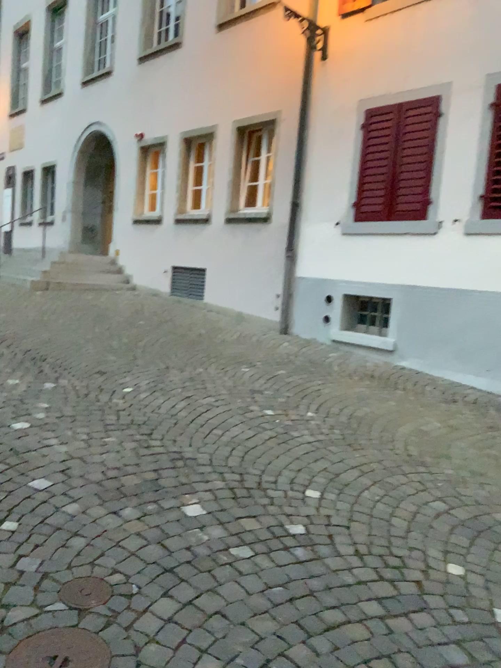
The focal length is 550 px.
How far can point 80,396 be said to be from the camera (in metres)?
4.11

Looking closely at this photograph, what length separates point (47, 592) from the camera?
1953mm

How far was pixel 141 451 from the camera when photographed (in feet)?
10.7

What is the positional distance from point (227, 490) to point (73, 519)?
2.69 ft

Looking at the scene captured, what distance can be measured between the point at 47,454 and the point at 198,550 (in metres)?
1.17

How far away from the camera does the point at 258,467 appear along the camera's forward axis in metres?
3.29

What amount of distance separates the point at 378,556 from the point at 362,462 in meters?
1.09

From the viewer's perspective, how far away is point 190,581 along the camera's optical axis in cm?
211

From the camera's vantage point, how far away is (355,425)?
13.9ft

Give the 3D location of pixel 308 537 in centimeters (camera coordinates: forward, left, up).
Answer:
(254, -27, -97)

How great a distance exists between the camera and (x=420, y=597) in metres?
2.21

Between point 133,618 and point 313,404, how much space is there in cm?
293

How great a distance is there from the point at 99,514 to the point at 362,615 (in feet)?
3.96

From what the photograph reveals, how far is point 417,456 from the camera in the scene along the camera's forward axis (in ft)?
12.2

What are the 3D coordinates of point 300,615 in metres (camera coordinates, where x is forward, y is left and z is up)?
(2.01, -0.18, -1.05)

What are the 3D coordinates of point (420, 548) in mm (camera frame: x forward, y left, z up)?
(2586, -797, -1034)

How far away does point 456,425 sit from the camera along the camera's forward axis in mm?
4434
